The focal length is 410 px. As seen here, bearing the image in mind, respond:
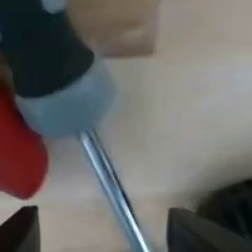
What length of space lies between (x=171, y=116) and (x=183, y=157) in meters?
0.016

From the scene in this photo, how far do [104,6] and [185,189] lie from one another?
0.064 m

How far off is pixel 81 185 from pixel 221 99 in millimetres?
47

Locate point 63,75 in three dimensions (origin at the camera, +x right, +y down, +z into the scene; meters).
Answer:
(-0.014, -0.011, 0.086)

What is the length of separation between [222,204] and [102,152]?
4.2cm

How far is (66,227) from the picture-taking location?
130mm

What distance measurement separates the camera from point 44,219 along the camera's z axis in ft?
0.413

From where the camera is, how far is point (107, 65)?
0.104 metres

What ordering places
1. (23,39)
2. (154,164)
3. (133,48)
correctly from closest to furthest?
(23,39) < (133,48) < (154,164)

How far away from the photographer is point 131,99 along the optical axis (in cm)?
11.0

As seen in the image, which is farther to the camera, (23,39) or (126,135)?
(126,135)

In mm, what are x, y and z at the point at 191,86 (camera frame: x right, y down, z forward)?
(17, -10, 112)

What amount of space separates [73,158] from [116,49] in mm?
34

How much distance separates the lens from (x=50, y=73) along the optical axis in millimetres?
85

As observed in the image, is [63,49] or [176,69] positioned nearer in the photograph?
[63,49]

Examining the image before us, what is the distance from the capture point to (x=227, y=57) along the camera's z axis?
0.361 feet

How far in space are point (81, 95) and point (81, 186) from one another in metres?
0.041

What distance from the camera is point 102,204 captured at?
0.420ft

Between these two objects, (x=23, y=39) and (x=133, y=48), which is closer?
(x=23, y=39)

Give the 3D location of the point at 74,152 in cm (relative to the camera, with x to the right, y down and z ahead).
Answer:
(-1.5, 0.8, 11.5)

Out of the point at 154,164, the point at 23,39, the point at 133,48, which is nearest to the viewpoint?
the point at 23,39

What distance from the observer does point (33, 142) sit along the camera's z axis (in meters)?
0.100

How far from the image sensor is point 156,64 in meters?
0.106
